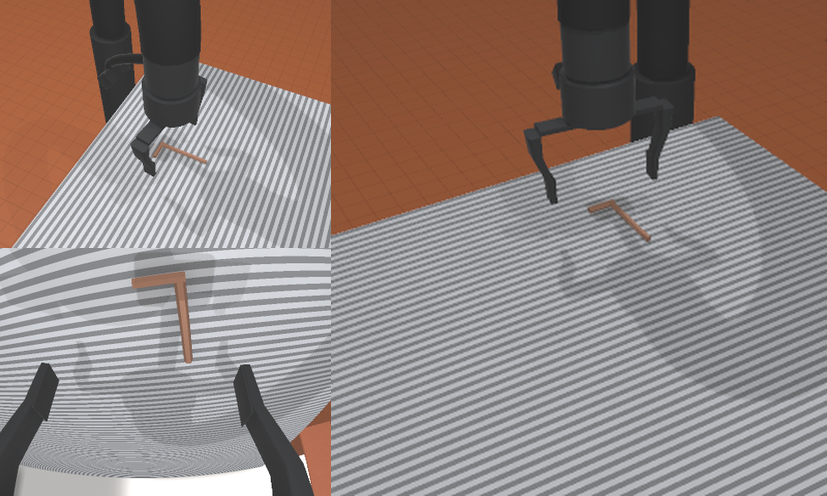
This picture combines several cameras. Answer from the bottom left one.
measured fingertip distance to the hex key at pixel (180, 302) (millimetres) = 52
